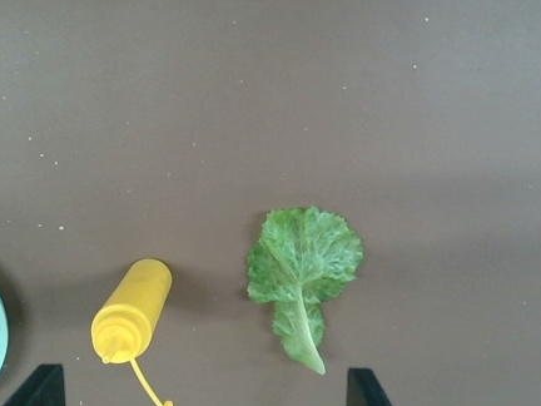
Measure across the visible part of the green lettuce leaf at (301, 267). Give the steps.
Actual size ≈ 13.8 cm
Endpoints: (279, 336), (320, 211)
Size in the image = √((320 − 279)² + (336 − 211)²) = 132 px
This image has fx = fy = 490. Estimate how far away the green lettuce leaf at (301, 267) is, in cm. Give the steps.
Depth = focal length × actual size ÷ size in the image = 490 × 13.8 ÷ 132 = 51.2 cm
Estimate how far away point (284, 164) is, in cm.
49.7
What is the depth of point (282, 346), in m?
0.535
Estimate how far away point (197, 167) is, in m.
0.496
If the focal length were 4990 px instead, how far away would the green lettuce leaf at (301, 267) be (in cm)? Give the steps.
Depth = focal length × actual size ÷ size in the image = 4990 × 13.8 ÷ 132 = 521.7 cm
